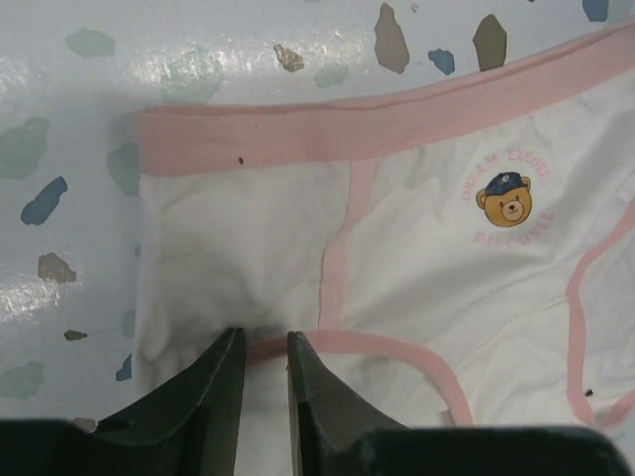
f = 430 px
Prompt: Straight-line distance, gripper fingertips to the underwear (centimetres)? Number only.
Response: 8.1

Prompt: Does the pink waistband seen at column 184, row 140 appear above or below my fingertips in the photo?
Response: above

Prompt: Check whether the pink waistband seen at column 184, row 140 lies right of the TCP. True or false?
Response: false

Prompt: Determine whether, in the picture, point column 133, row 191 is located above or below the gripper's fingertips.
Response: above

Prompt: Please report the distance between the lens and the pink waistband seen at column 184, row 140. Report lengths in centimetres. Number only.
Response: 12.7

